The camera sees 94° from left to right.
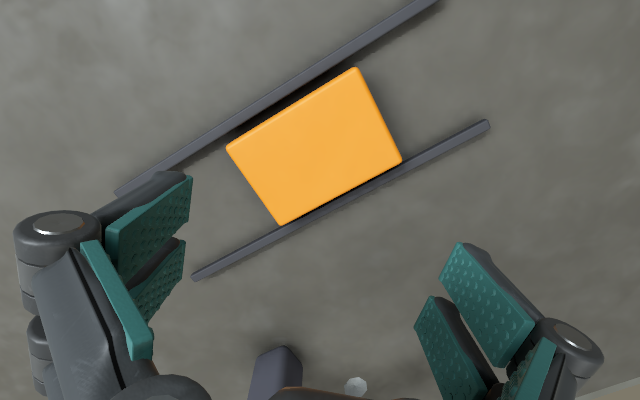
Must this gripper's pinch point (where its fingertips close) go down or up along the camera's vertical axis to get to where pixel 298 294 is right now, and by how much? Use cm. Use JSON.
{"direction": "down", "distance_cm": 8.5}

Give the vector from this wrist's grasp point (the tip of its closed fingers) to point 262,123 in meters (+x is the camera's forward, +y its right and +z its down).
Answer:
(0.119, -0.046, -0.091)

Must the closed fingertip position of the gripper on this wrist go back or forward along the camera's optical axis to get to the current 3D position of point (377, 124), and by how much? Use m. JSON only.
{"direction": "forward", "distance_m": 0.117}

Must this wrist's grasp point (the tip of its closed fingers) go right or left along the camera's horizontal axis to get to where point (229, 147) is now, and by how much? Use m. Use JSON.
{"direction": "left", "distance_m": 0.076}

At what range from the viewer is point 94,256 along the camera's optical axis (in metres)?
0.066

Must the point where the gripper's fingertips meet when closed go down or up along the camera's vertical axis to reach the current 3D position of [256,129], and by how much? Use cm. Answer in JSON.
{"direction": "up", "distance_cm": 8.6}

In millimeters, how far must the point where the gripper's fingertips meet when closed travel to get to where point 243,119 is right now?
178

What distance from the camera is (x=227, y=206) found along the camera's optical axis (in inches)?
12.31

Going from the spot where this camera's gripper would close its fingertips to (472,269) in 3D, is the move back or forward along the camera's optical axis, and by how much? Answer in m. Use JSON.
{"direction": "back", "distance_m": 0.018}

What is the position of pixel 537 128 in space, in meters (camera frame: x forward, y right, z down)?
(0.283, 0.205, -0.067)

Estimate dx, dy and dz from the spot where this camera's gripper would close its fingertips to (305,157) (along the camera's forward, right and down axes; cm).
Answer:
(12.8, -1.1, -6.3)

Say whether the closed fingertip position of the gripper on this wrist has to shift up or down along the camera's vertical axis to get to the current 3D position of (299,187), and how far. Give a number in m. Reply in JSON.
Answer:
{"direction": "up", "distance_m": 0.038}

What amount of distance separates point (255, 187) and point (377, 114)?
12.3 cm

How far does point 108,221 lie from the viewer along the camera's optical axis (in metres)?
0.082

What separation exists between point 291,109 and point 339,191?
8.3 centimetres

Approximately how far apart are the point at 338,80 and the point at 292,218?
0.128 m

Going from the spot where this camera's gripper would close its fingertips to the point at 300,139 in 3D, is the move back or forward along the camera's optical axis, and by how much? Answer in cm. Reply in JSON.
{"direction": "forward", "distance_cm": 12.2}

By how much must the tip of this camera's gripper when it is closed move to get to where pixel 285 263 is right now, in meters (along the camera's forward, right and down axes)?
(0.207, -0.037, 0.045)

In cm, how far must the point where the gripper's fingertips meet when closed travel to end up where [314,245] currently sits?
19.9

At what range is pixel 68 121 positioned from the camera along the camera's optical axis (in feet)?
0.915
